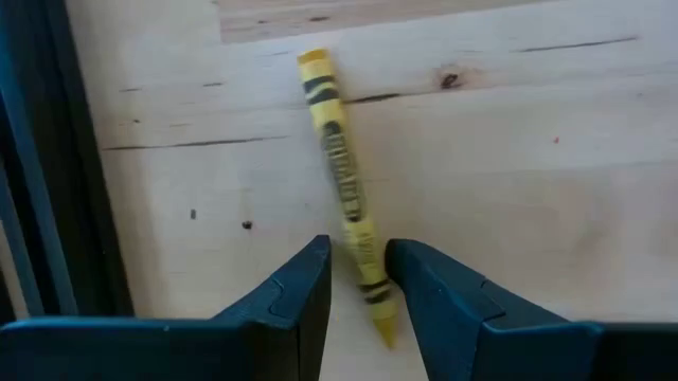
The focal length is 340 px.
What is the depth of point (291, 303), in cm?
6.3
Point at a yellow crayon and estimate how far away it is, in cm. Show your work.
Position in the image: (344, 191)
Edge pixels: (311, 49), (390, 346)
Apparent size = sqrt((390 - 311)^2 + (346 - 49)^2) = 307 px
Physical size ≈ 8.6 cm
Depth = focal length * physical size / apparent size = 340 * 8.6 / 307 = 9.5 cm
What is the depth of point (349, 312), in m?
0.10
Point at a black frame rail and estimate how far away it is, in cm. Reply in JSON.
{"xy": [42, 159], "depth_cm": 9.7}
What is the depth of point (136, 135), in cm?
10.3
